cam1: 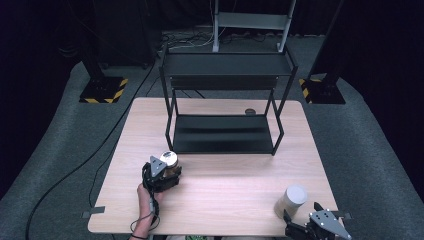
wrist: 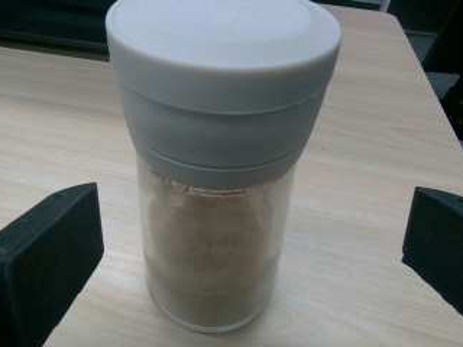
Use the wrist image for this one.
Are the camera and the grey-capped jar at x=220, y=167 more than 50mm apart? yes
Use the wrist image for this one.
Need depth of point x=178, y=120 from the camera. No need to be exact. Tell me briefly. Maybe 94mm.
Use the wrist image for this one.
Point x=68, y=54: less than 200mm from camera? no
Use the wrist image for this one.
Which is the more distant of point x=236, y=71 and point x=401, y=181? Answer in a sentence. Point x=401, y=181 is farther.
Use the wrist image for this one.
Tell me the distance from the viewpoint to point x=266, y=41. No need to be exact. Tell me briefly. About 93mm from the camera.
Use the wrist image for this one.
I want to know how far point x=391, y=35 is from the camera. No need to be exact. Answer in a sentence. The camera is 595mm from point x=391, y=35.
